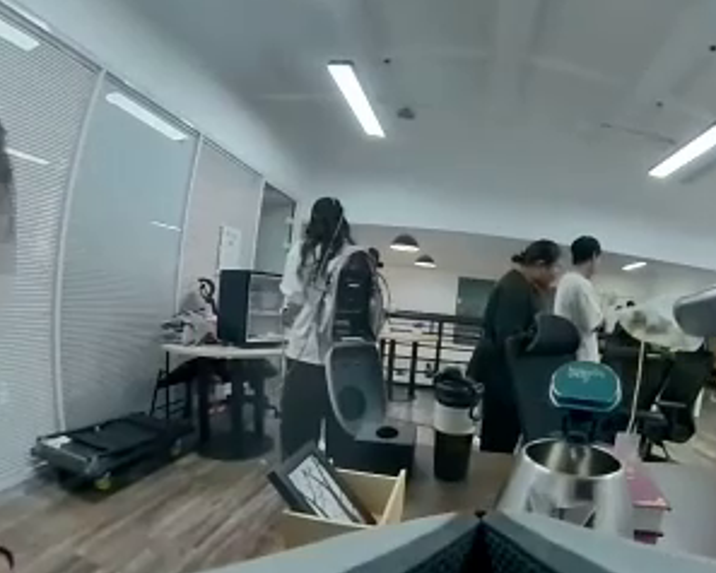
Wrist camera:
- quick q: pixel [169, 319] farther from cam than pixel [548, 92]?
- no
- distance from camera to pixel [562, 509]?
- 0.7 feet
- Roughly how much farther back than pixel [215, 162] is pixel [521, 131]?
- 2.8 feet
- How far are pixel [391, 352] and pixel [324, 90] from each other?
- 10.1 feet
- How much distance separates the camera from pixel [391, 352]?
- 13.6 feet
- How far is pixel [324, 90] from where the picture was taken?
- 13.4 feet
